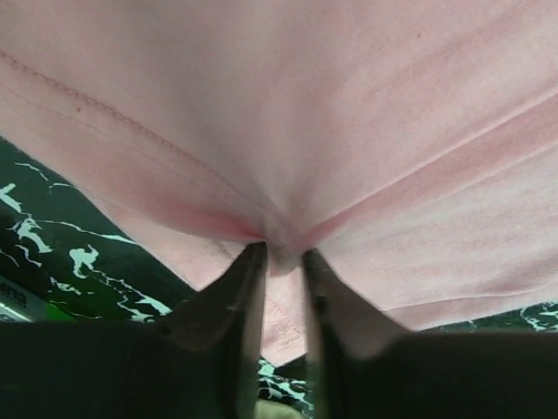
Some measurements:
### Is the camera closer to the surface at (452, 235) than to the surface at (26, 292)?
yes

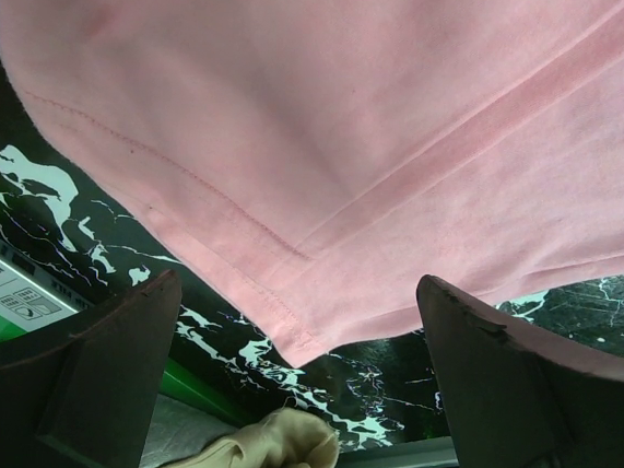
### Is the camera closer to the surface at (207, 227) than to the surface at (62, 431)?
no

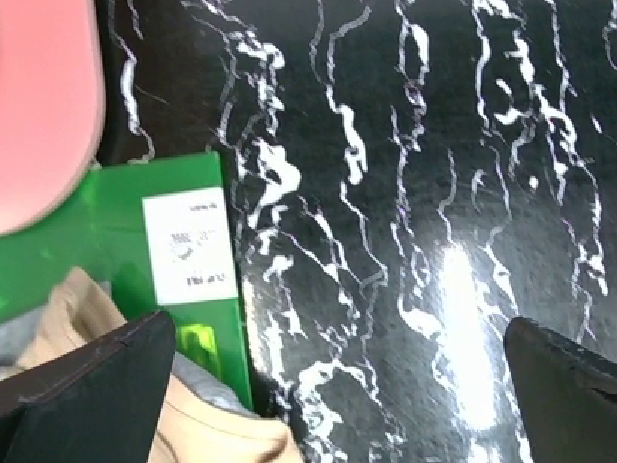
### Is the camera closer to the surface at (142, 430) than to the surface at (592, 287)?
yes

